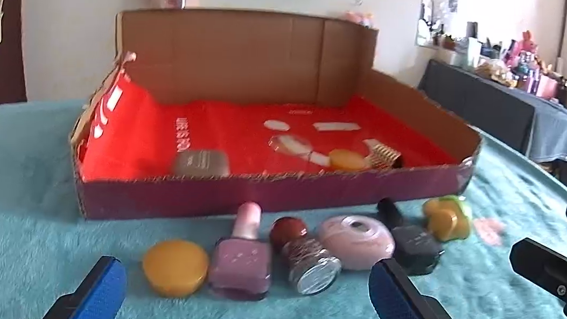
[INFO] grip width for the pink polish bottle at (240,268): 3 cm
[INFO] far object the pink polish bottle at (240,268) vs the red-lined cardboard box at (208,80): the red-lined cardboard box
